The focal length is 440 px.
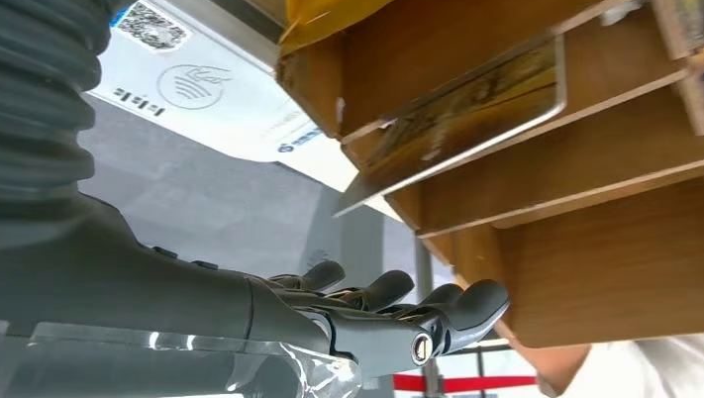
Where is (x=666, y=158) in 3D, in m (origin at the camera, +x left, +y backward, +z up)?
(-0.095, -0.126, 0.012)

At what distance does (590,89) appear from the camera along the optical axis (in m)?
0.123

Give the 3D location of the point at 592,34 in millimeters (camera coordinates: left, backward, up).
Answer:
(-73, -128, 50)

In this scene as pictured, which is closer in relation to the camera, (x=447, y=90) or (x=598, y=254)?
(x=447, y=90)

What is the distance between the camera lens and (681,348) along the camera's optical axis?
632 millimetres

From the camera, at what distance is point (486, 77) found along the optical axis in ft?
0.391

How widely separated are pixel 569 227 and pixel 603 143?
0.296 ft

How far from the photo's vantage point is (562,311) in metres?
0.210

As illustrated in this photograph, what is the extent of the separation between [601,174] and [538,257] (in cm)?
9.8

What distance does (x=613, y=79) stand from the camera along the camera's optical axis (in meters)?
0.119

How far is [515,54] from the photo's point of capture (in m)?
0.118

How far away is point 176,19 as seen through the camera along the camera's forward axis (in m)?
0.180

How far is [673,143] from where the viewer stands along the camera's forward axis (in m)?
0.126

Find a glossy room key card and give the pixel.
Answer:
(462, 114)

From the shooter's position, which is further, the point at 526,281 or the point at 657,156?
the point at 526,281

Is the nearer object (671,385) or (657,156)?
(657,156)

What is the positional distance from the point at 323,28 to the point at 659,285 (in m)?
0.175
